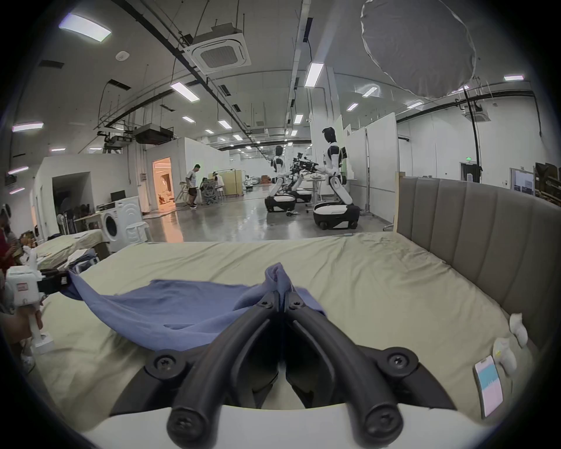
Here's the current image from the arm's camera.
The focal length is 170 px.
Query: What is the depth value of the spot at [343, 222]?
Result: 239.1 centimeters.
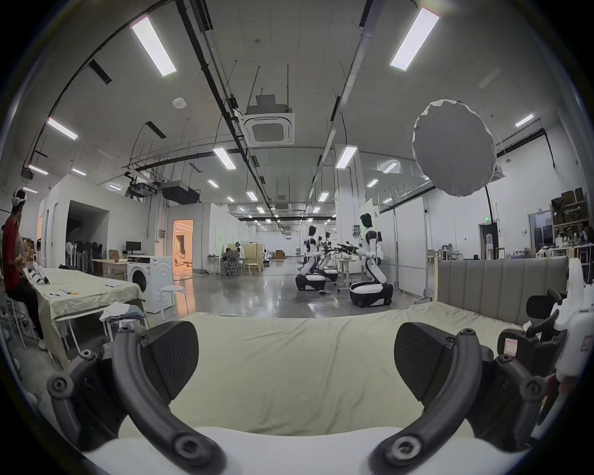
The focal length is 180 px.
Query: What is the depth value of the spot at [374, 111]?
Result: 436.0 centimeters.
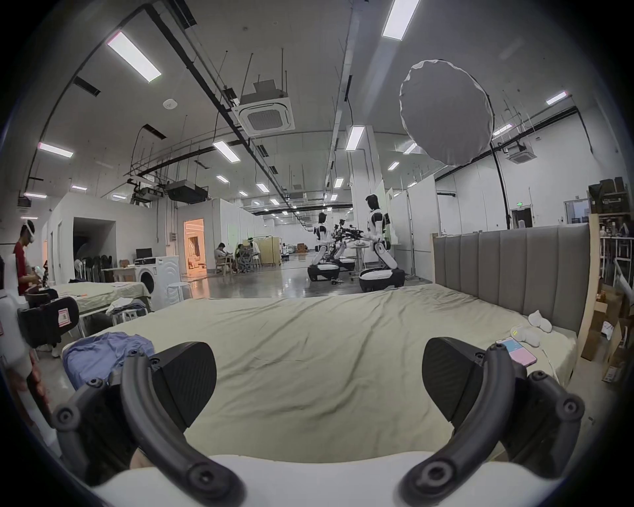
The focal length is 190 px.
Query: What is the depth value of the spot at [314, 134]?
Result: 651.2 centimeters.
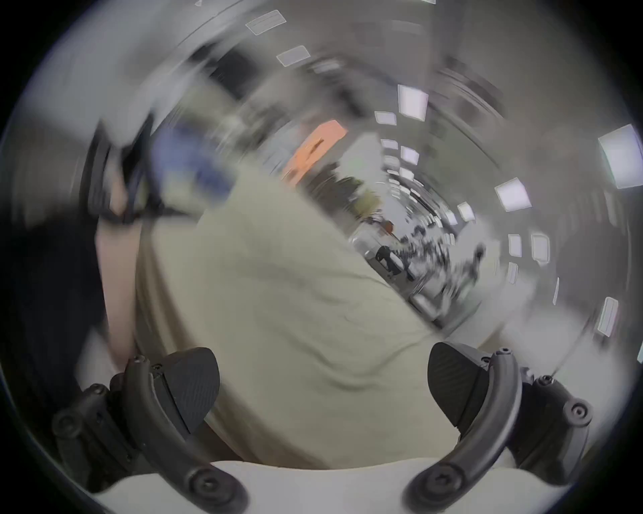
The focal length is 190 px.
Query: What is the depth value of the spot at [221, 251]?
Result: 39.2 centimeters.
